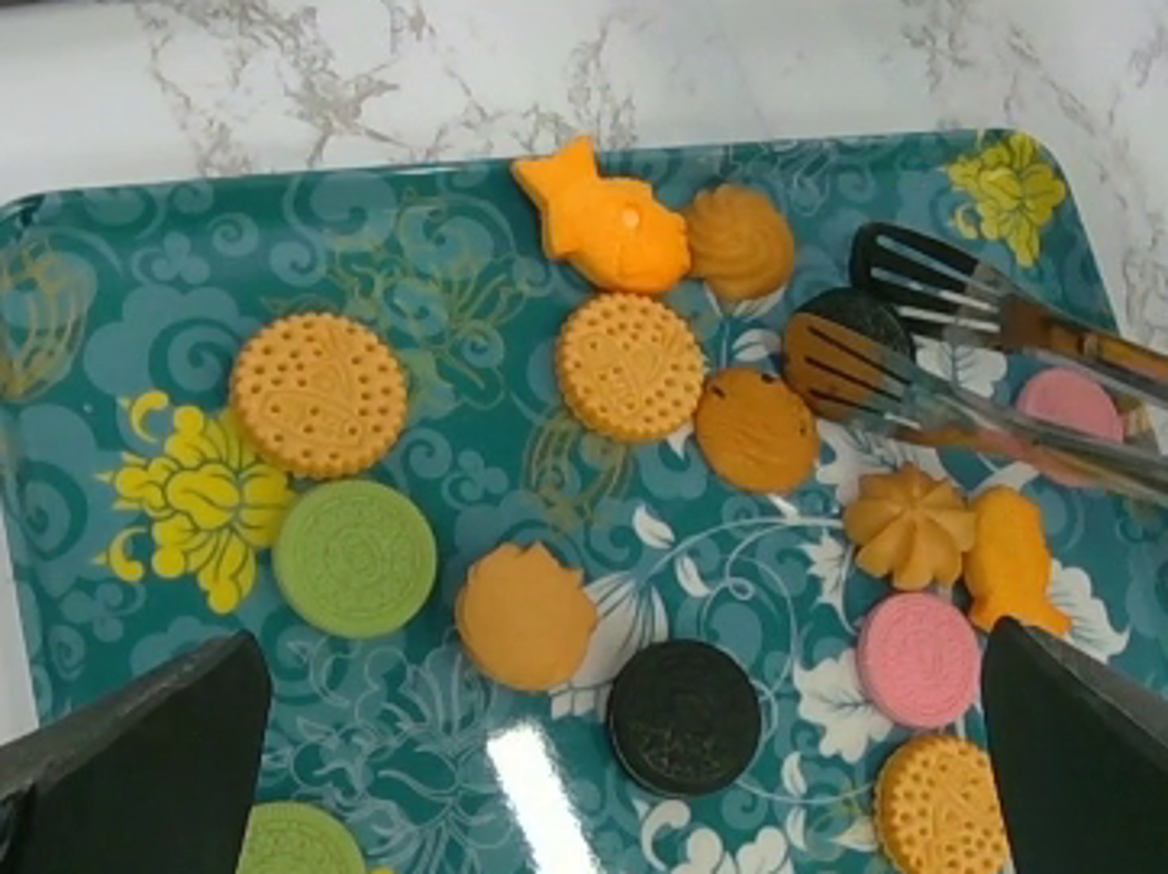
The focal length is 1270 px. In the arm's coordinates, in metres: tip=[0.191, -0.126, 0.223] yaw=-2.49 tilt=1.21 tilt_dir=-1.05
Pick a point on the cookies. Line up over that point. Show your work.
Cookies: pixel (630, 362)
Going straight down, the gripper lands at: (356, 794)
Gap right in the image ≈ 0.073 m
Gap up in the image ≈ 0.130 m
Image right, in the arm's axes = (cos(yaw), sin(yaw)) = (cos(-2.49), sin(-2.49)) = (-0.795, -0.606)
Image up, in the arm's axes = (-sin(yaw), cos(yaw)) = (0.606, -0.795)
Move = gap right * image right + gap up * image up = 0.073 * (-0.795, -0.606) + 0.130 * (0.606, -0.795) = (0.021, -0.148) m
New position = tip + move = (0.191, -0.126) + (0.021, -0.148) = (0.212, -0.274) m
Length of the move = sqrt(0.021^2 + (-0.148)^2) = 0.149 m
Lined up to begin with (within 0.02 m)? 0.149 >= 0.02, so no
